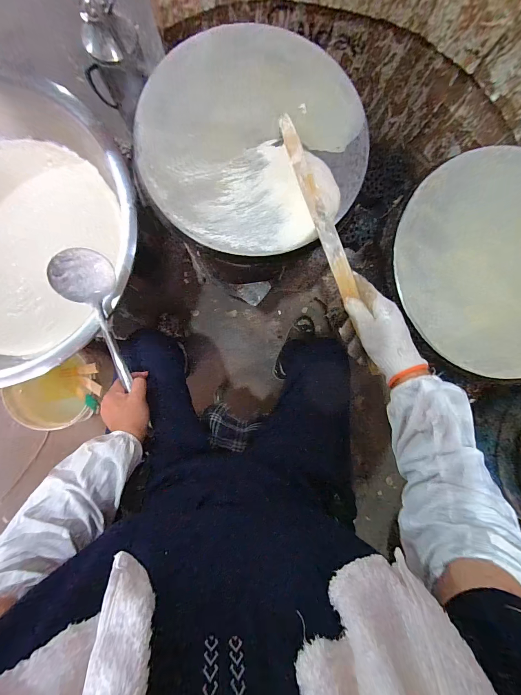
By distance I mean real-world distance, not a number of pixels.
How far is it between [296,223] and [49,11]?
1679 millimetres

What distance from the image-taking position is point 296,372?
627mm

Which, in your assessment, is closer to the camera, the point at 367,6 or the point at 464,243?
the point at 464,243

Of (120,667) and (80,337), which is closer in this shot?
(120,667)

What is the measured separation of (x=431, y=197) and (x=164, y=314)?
911 mm

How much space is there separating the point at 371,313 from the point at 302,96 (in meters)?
0.39

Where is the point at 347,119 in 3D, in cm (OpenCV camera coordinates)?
(15.2, -39.5, 51.6)

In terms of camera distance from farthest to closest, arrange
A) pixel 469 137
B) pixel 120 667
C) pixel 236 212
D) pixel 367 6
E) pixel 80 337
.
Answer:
pixel 469 137, pixel 367 6, pixel 80 337, pixel 236 212, pixel 120 667

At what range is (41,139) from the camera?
71.9 centimetres

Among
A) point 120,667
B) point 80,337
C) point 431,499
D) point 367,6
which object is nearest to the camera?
point 120,667

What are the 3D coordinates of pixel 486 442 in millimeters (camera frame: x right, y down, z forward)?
(496, 209, 652)

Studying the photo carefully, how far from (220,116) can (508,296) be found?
0.57 m

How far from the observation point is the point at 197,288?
3.901 ft

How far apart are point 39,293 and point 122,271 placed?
1.001 ft

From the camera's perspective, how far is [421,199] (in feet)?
1.65

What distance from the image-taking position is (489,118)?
862 millimetres

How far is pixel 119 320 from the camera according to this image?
801 millimetres

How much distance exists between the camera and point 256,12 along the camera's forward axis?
852 mm

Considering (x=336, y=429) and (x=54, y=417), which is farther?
(x=54, y=417)

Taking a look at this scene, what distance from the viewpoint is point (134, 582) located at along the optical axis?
8.19 inches

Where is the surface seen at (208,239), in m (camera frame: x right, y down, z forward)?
(-0.087, -0.181, 0.497)

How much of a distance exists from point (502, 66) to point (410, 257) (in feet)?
2.36

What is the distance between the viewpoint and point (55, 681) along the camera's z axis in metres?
0.17
